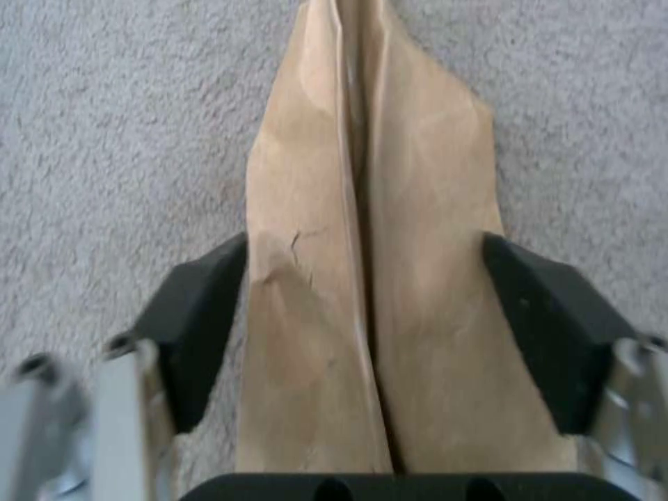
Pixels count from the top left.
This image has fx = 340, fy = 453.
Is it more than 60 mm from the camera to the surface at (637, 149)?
Yes

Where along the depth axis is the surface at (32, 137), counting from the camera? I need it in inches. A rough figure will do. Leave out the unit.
6

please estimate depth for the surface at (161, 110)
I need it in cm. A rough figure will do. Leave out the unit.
15

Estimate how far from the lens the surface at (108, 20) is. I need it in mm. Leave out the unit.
171

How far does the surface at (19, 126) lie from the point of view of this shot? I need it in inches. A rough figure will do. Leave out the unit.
6

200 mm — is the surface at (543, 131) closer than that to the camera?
Yes

